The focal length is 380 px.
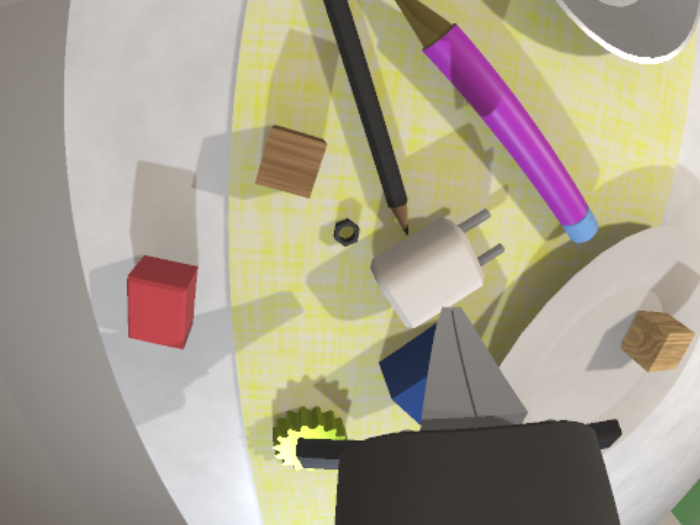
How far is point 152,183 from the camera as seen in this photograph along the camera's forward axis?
14.0 centimetres

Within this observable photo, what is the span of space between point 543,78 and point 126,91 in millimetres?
179

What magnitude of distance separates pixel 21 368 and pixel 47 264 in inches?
18.84

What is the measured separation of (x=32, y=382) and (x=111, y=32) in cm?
144.5

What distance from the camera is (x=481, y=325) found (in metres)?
0.191

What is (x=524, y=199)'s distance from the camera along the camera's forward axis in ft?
0.541

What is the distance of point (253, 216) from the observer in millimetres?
151

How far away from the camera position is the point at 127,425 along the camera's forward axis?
1.092m

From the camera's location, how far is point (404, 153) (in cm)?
14.9

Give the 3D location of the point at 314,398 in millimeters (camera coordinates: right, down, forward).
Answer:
(-20, 73, 194)

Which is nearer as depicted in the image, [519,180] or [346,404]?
[519,180]

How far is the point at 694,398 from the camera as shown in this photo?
0.313m

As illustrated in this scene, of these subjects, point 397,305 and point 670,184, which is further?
point 670,184

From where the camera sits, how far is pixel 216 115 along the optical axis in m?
0.134

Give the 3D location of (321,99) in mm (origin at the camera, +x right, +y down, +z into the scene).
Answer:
(-12, -62, 136)

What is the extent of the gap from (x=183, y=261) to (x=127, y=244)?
0.027 meters

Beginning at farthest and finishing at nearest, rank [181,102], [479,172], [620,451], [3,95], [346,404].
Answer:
[3,95] > [620,451] > [346,404] > [479,172] > [181,102]
